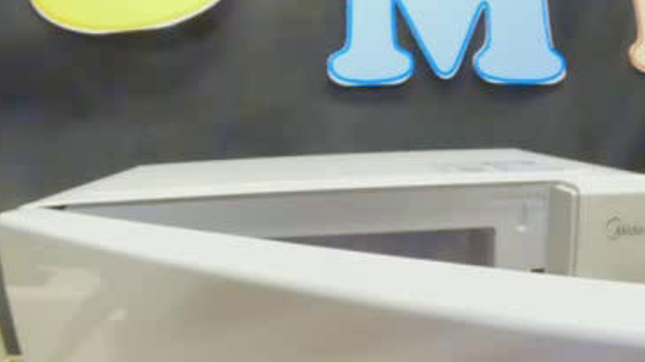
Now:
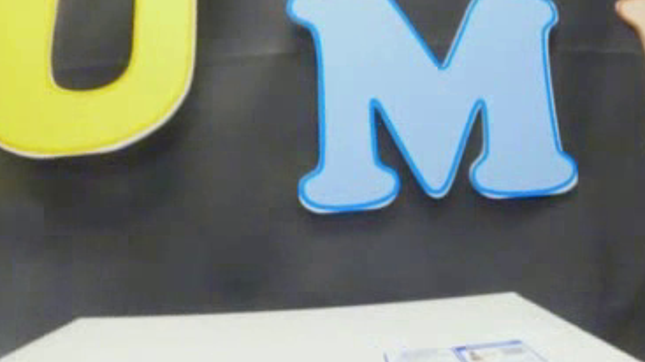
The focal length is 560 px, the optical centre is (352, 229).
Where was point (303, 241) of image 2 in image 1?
[327, 110]
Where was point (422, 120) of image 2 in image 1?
[435, 14]
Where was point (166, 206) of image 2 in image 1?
[210, 78]
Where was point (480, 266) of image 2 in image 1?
[480, 138]
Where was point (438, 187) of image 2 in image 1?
[446, 69]
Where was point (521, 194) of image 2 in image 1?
[516, 81]
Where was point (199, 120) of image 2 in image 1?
[240, 6]
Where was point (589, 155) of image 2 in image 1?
[576, 55]
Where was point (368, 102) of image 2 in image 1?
out of view
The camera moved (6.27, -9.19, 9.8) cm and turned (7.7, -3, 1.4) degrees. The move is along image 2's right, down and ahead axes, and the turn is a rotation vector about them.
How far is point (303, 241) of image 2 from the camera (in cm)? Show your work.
In image 1: (327, 110)
Lens distortion: too large to triangulate
Depth by eye ≈ 64.4 cm
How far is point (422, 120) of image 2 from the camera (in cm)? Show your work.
In image 1: (435, 14)
Lens distortion: too large to triangulate
Depth by eye ≈ 66.7 cm
